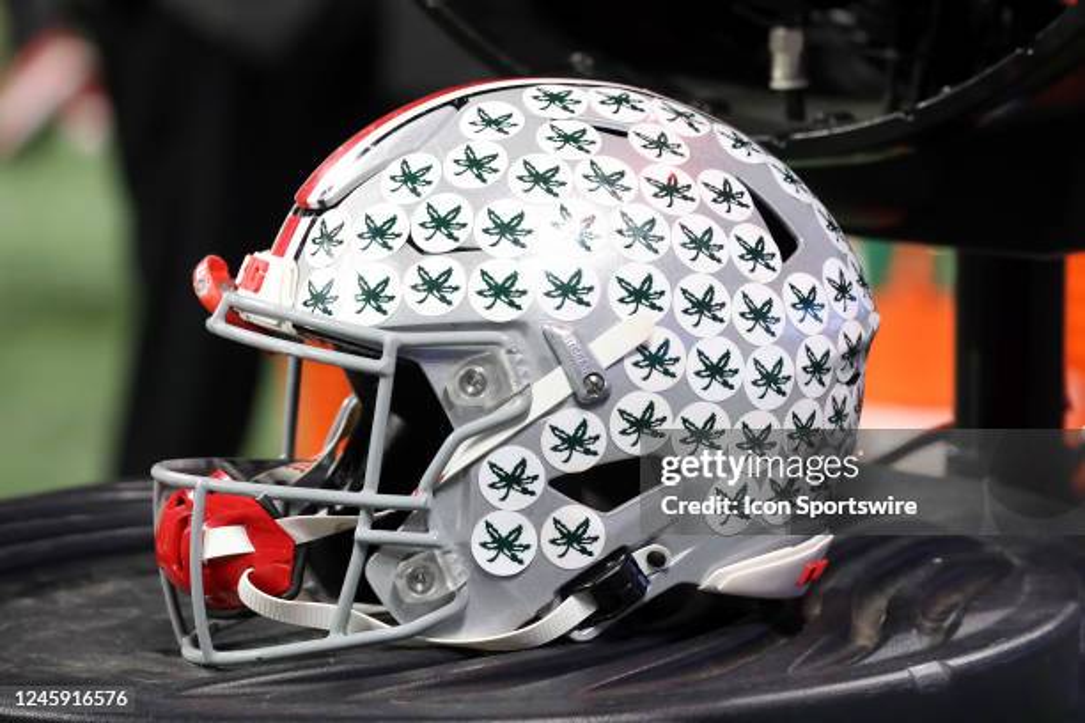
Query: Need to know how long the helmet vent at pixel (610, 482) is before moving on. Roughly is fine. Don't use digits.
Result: five centimetres
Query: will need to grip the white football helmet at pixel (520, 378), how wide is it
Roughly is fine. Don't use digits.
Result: twenty-six centimetres
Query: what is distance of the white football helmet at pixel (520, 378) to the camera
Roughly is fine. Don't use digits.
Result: one hundred forty centimetres
